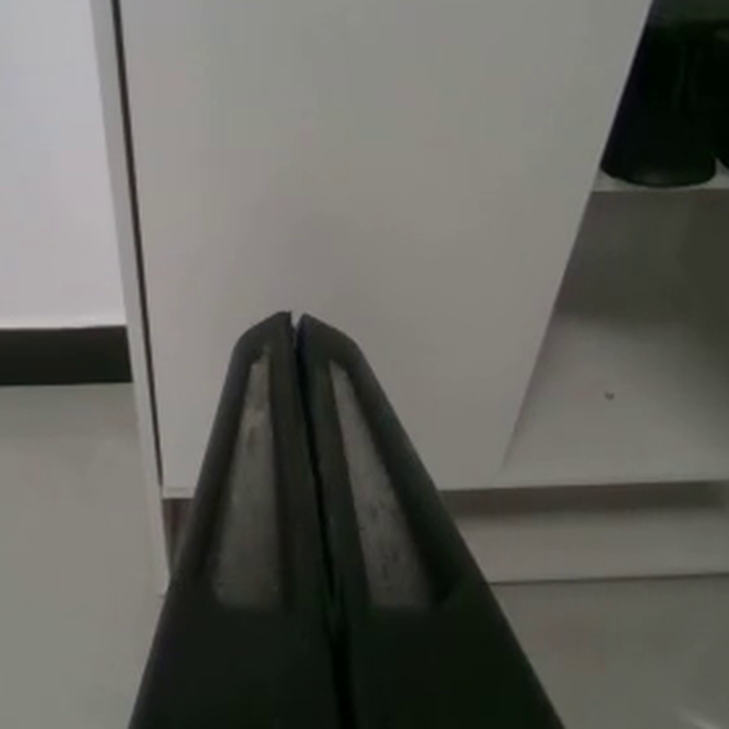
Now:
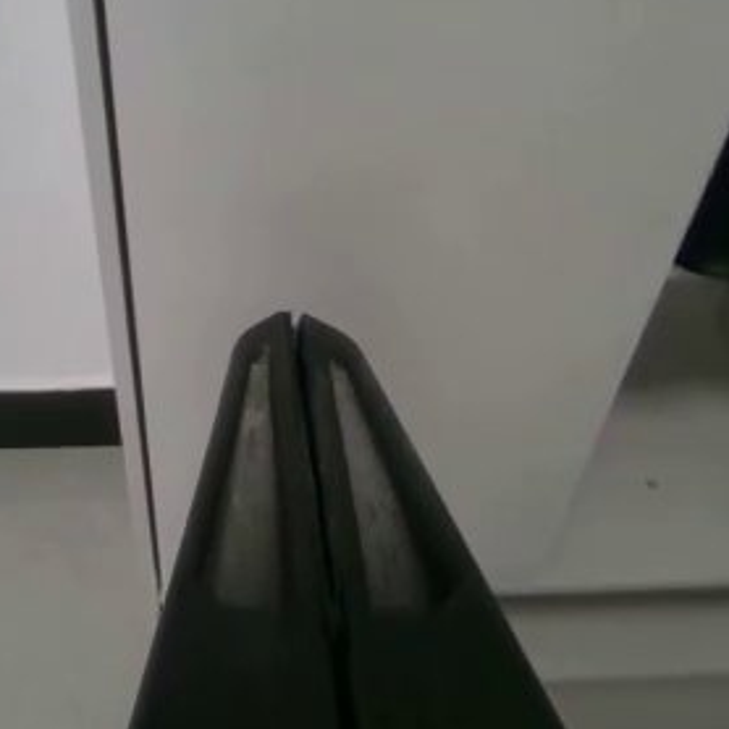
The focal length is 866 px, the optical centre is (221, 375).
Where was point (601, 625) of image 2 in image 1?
[565, 528]
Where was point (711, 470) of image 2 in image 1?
[662, 381]
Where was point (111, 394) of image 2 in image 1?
[116, 329]
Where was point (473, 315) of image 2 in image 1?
[431, 208]
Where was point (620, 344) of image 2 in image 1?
[560, 237]
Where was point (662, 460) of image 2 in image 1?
[617, 373]
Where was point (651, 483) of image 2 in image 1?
[607, 393]
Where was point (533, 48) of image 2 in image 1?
out of view
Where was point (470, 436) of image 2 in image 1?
[434, 325]
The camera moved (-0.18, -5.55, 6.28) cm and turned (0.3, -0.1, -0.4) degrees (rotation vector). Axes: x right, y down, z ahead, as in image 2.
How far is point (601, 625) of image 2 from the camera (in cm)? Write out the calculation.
Match in image 1: (565, 528)
Lens distortion: small
Corrected for the turn = (565, 528) rotated by (-0.3, 0.1, 0.4) degrees = (566, 535)
Disparity in y = 535 − 625 = -90 px
Pixels from centre = 535 − 375 = 160 px
Depth = (focal length × move down − pixels from centre × move ahead) / disparity = (866 × (-5.55) − 160 × 6.28) / (-90) = (-4806.3 − 1004.8) / (-90) = -5811.1 / (-90) = 64.6 cm
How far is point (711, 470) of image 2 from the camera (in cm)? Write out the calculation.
Match in image 1: (662, 381)
Lens distortion: small
Corrected for the turn = (662, 381) rotated by (-0.3, 0.1, 0.4) degrees = (664, 389)
Disparity in y = 389 − 470 = -81 px
Pixels from centre = 389 − 375 = 14 px
Depth = (focal length × move down − pixels from centre × move ahead) / disparity = (866 × (-5.55) − 14 × 6.28) / (-81) = (-4806.3 − 87.92) / (-81) = -4894.22 / (-81) = 60.4 cm
